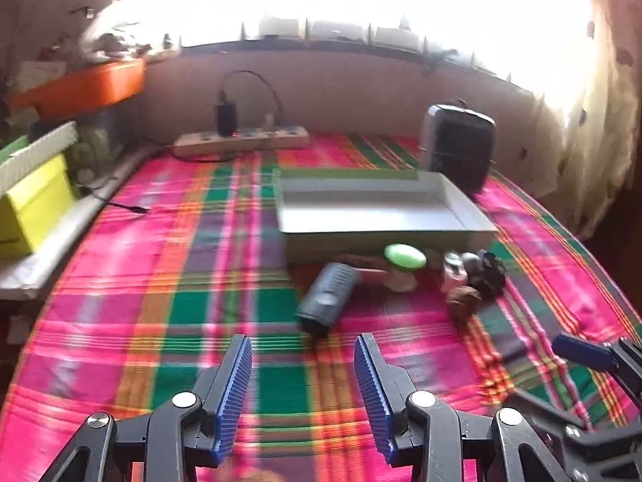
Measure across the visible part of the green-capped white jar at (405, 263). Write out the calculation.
Real size ~ 4.4 cm
Edge pixels: (405, 244), (405, 292)
Size in pixels = 292 - 244 = 48 px
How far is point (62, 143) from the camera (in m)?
0.33
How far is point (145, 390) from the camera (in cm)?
18.0
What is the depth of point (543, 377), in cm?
18.4
